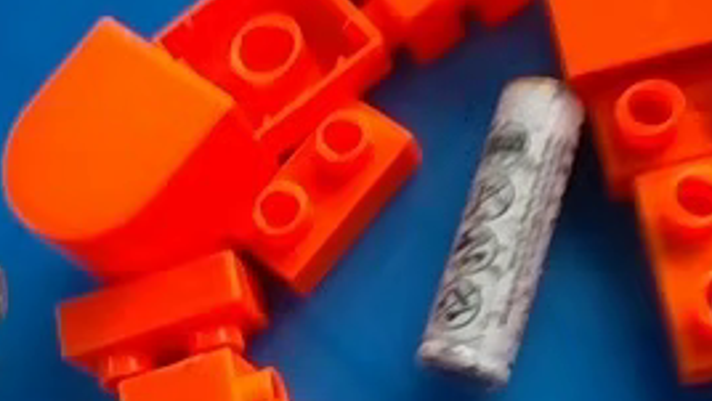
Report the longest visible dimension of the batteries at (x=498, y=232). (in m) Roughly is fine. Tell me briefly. It's 0.05 meters long.
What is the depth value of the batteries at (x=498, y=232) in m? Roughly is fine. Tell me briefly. It's 0.15 meters away.
